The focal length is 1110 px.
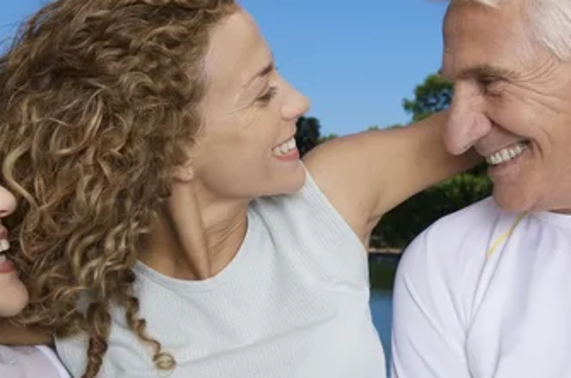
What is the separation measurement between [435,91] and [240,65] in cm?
4413

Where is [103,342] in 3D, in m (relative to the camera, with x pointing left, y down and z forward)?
(0.43, 0.36, 2.63)

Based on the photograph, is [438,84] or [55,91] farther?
[438,84]

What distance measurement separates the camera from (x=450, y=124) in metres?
2.54

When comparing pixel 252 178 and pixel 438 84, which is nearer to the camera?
pixel 252 178

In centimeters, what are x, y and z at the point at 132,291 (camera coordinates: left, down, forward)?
(37, 25, 268)

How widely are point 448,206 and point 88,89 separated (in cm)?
2995

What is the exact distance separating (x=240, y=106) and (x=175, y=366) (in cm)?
62

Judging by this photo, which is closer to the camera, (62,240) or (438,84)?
(62,240)

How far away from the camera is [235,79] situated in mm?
2576

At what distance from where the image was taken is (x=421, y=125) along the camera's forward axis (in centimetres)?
291

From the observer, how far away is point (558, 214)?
2.62 meters

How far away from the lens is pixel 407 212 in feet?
105

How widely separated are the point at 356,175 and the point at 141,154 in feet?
1.89

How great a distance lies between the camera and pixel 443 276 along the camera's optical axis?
2670 mm

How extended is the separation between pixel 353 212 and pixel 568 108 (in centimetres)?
62

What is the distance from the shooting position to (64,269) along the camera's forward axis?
262 centimetres

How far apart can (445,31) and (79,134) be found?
87cm

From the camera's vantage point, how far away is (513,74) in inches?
95.7

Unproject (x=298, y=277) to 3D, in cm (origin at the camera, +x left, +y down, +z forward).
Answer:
(-3, 21, 263)

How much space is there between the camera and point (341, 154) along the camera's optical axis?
2.84 meters
